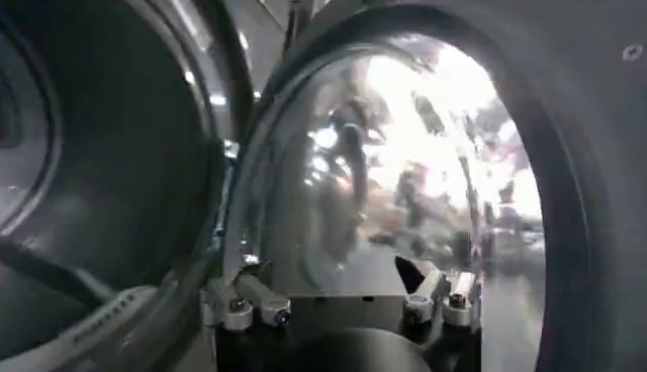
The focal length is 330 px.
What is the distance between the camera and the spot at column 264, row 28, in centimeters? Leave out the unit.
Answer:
56
